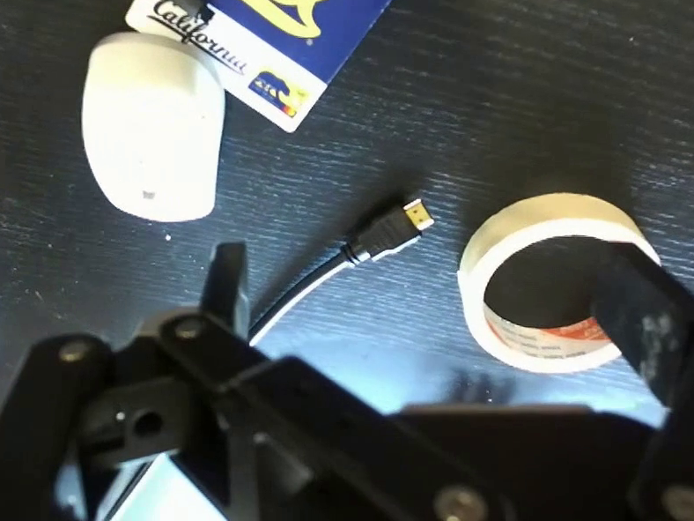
Sweeping a vertical line from the image's left edge toward its right, would it reach the smooth white computer mouse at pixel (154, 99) before the tape?
Answer: Yes.
If a caption for this image read 'the smooth white computer mouse is on the right, the tape is on the left', would the caption contain an error?
Answer: Yes.
If y grows downward from the top of the photo, does the tape have a smaller y than the smooth white computer mouse?
Answer: No.
With y measured upward from the image's bottom edge, which of the tape or the smooth white computer mouse comes first when sorting by y ascending?
Answer: The tape.
